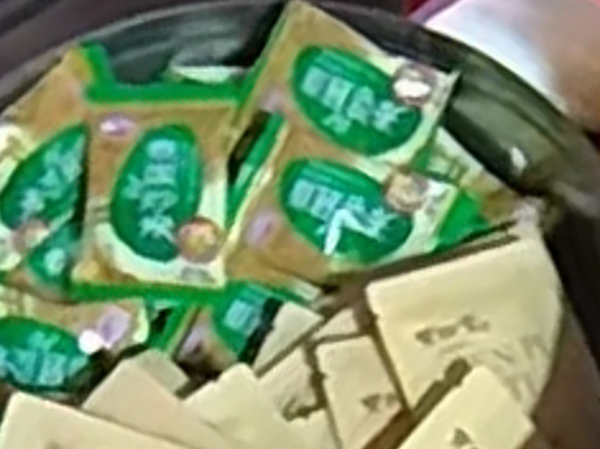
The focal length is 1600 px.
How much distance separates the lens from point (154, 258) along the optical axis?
493 mm

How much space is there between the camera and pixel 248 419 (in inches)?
17.89

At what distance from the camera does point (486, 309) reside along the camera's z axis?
47.1cm

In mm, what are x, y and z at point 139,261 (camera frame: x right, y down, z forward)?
(-48, 11, 491)

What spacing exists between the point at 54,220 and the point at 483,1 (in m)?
0.181

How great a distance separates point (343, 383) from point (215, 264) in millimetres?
61

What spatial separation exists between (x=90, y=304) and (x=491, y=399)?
0.423ft

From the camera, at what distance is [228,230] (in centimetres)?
49.9

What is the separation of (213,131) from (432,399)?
115 millimetres

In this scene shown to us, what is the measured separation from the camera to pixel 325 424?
0.459 meters

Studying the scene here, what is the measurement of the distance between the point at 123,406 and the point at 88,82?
0.362 feet

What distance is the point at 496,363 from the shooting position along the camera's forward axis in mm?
463

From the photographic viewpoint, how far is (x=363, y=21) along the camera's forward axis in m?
0.521

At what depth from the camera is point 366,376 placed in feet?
1.518

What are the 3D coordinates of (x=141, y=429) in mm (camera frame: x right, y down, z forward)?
(-44, 58, 453)

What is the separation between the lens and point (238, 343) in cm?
50.1

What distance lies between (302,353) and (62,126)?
105mm

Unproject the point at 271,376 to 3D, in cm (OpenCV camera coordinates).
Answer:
(-0.8, 4.5, 47.0)
